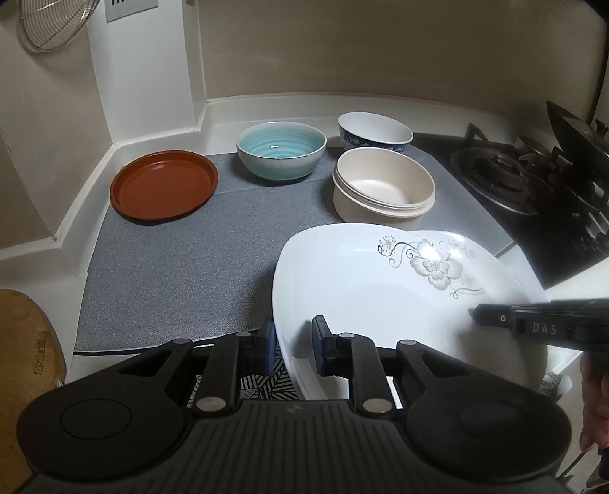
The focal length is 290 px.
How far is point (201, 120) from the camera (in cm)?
40.3
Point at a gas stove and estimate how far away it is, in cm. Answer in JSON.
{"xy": [506, 178], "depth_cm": 36.4}
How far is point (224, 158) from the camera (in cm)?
39.3
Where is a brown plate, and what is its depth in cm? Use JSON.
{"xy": [164, 185], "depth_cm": 33.9}
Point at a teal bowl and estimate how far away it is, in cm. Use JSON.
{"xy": [280, 150], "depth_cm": 39.4}
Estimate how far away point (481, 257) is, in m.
0.219
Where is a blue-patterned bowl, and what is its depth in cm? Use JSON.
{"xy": [375, 131], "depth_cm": 41.6}
